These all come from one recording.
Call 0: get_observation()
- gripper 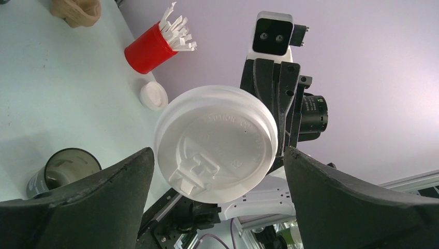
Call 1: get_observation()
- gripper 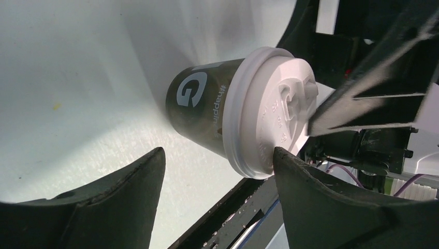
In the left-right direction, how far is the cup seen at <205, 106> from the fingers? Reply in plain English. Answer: Measured sideways from the fingers, the position of the cup seen at <205, 106> is 0.9 centimetres to the left.
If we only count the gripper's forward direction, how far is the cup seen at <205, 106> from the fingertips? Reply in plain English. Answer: Depth-wise, along the approach, the cup seen at <205, 106> lies in front of the fingers by 2.2 centimetres.
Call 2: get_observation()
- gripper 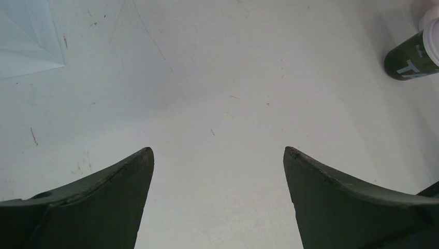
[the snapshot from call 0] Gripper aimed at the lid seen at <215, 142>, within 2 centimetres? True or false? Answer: True
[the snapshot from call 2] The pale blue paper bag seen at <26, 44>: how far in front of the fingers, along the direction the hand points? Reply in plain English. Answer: Along the tool axis, the pale blue paper bag seen at <26, 44> sits beyond the tool tip by 14.9 centimetres.
